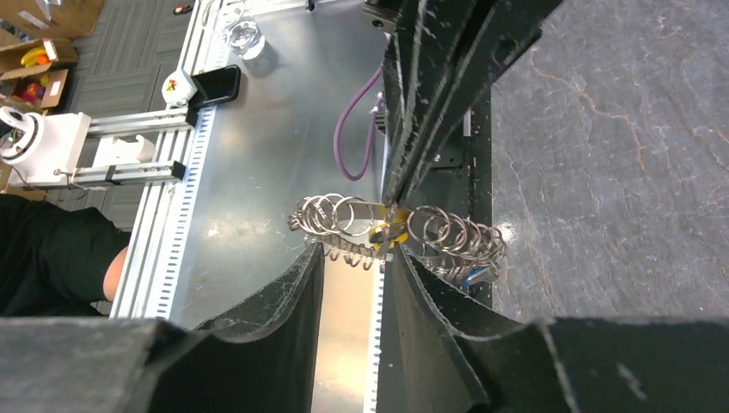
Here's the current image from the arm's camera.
**Question:** Which one's further back, the spot at pixel x=46, y=121 or the spot at pixel x=454, y=23? Tell me briefly.
**Answer:** The farther one is the spot at pixel x=46, y=121.

**Question:** Please report the distance between the lens and the spot at pixel x=570, y=185. Tell me briefly.
**Answer:** Looks like 19.0 inches.

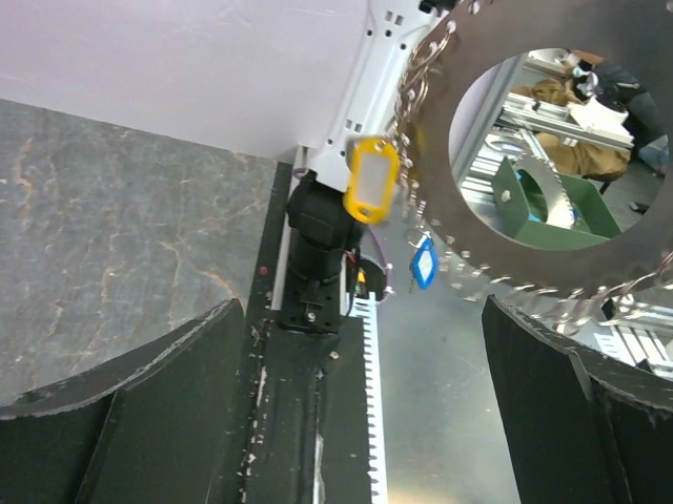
**Question:** Which one's further back, the spot at pixel x=461, y=146 or the spot at pixel x=594, y=158? Tell me briefly.
**Answer:** The farther one is the spot at pixel x=594, y=158.

**Question:** Please report the distance between the lens and the spot at pixel x=528, y=360. Tell me briefly.
**Answer:** Looks like 4.1 inches.

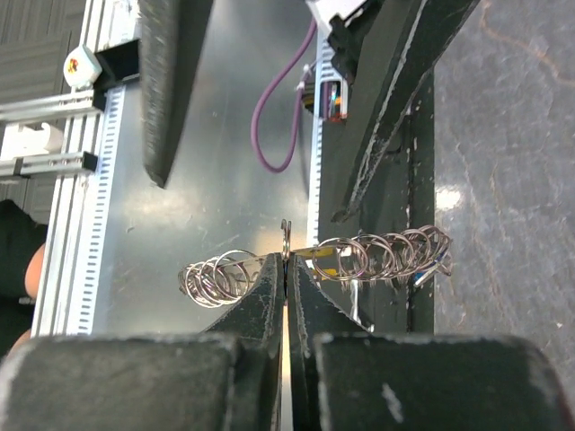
**Question:** Which one's further back, the spot at pixel x=46, y=259 or the spot at pixel x=163, y=286? Tell me briefly.
**Answer:** The farther one is the spot at pixel x=46, y=259.

**Question:** Please report the distance between the lens and the spot at pixel x=508, y=69. Tell me briefly.
**Answer:** Looks like 18.2 inches.

